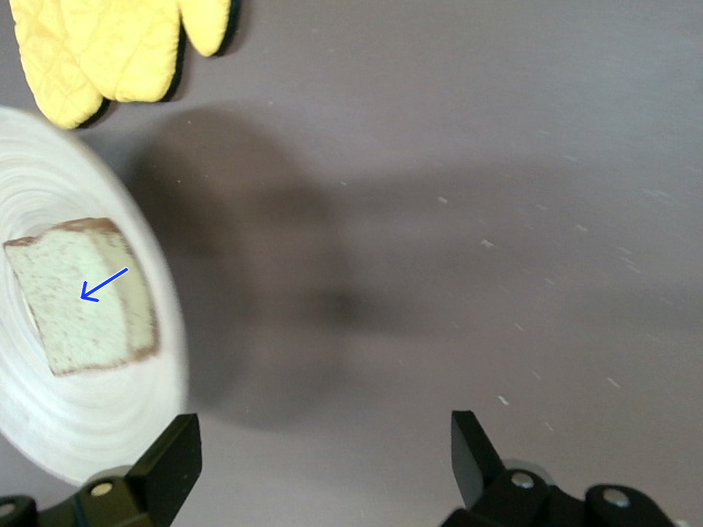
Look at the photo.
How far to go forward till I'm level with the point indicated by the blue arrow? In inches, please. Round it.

6 in

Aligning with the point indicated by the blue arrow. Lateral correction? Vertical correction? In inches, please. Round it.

left by 7 in and up by 1 in

